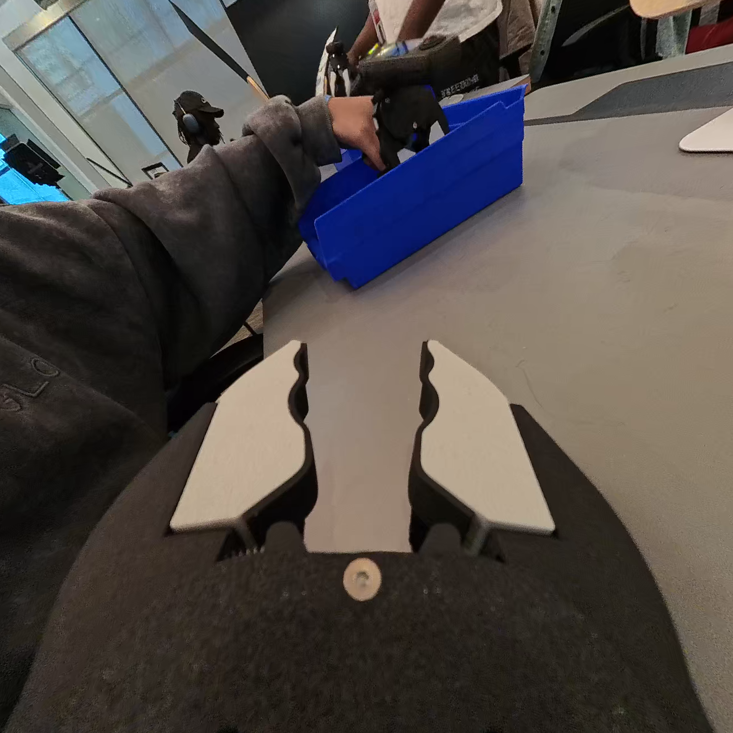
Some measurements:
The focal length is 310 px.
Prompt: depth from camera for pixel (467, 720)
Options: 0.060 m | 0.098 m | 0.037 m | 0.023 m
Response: 0.037 m

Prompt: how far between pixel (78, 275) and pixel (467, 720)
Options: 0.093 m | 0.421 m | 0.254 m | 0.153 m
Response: 0.421 m

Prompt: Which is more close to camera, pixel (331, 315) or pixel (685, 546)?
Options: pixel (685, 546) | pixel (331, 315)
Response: pixel (685, 546)

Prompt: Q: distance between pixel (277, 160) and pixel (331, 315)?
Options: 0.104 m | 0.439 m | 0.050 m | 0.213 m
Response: 0.213 m

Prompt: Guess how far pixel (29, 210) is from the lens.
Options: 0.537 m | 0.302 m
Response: 0.302 m

